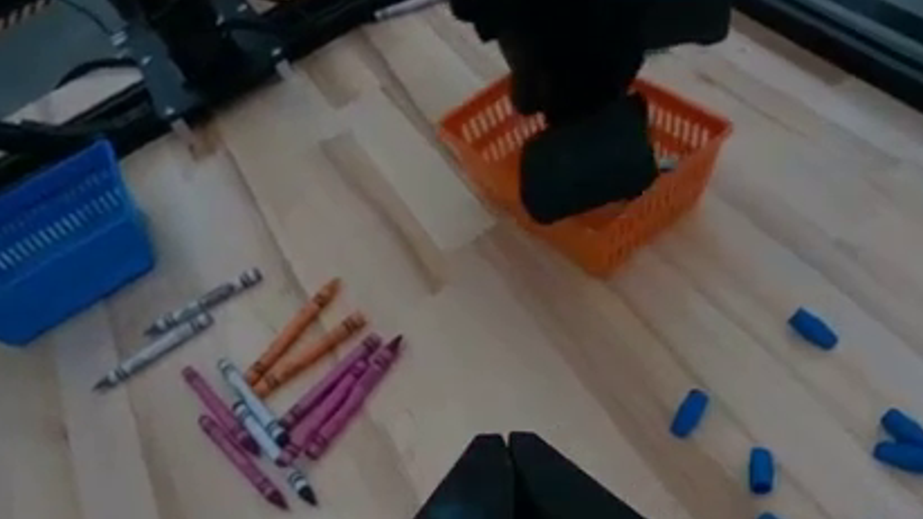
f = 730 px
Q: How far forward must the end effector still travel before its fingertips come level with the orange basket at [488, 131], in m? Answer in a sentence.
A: In the pointing direction, the distance still to close between the jaws and the orange basket at [488, 131] is 0.409 m.
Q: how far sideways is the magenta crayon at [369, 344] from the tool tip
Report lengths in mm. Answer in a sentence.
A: Centering the tool tip on the magenta crayon at [369, 344] calls for a sideways translation of 50 mm left.
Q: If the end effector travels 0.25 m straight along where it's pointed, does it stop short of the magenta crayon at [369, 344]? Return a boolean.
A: true
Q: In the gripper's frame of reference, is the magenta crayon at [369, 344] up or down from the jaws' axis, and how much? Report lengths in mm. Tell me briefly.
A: It's 110 mm down.
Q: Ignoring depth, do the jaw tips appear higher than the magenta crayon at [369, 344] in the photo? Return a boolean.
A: False.
